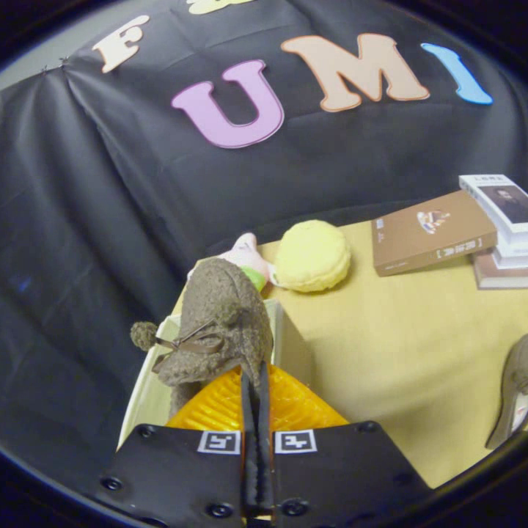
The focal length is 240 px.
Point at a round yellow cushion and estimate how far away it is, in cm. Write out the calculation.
Location: (312, 259)
Opposite edges: (276, 255), (350, 255)
Apparent span = 350 - 276 = 74 px
Real span: about 14.6 cm
Depth = focal length * real span / apparent span = 240 * 14.6 / 74 = 47.4 cm
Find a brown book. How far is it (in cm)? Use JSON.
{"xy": [439, 229], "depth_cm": 36.8}
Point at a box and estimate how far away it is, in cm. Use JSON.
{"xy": [149, 402], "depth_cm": 24.1}
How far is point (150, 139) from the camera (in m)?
0.625
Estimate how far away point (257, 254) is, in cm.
55.7
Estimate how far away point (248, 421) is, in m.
0.081
